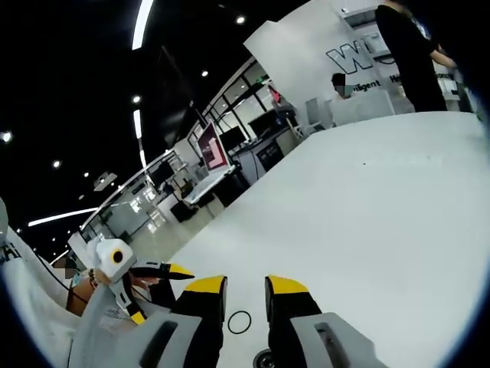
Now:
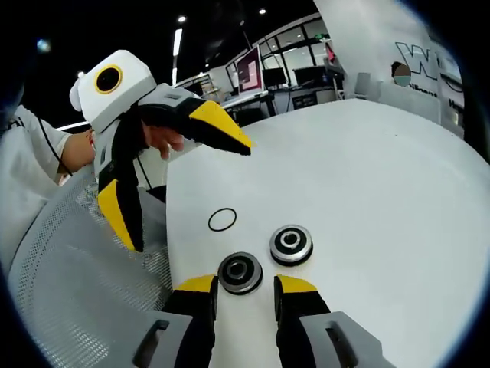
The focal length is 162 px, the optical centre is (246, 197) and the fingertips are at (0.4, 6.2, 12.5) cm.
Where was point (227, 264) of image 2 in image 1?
[258, 360]
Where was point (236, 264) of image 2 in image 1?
[266, 359]
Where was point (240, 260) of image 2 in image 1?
[268, 355]
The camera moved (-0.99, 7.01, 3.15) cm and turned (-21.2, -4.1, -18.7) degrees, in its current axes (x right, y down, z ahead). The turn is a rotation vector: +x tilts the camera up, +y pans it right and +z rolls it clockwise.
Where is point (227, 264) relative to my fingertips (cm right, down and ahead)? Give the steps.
Match in image 1: (258, 360)
Lens distortion: too large to triangulate
Estimated depth ~ 14.8 cm
Right of the camera ~ -1.9 cm
Down from the camera ~ 6.5 cm
Offset = (right, down, depth) - fingertips = (-1.9, 6.5, 14.8) - (0.4, 6.2, 12.5) = (-2.3, 0.3, 2.3) cm
Would closing now pinch that exact spot? no
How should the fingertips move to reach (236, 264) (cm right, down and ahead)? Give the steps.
Match in image 1: (266, 359)
Lens distortion: too large to triangulate
Estimated depth ~ 14.5 cm
Right of the camera ~ -0.9 cm
Down from the camera ~ 6.3 cm
Offset = (right, down, depth) - fingertips = (-0.9, 6.3, 14.5) - (0.4, 6.2, 12.5) = (-1.3, 0.1, 2.0) cm
Would closing now pinch that exact spot? no
